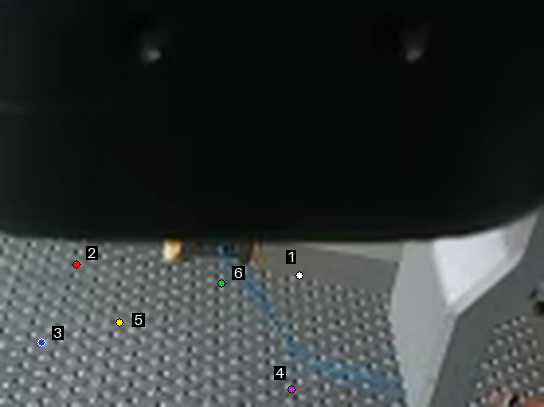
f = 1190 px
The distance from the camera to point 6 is 98.6 cm.
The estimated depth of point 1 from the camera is 103.0 cm.
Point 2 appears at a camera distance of 96.4 cm.
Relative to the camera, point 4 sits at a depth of 86.6 cm.
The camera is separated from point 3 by 85.0 cm.
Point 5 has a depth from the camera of 89.6 cm.
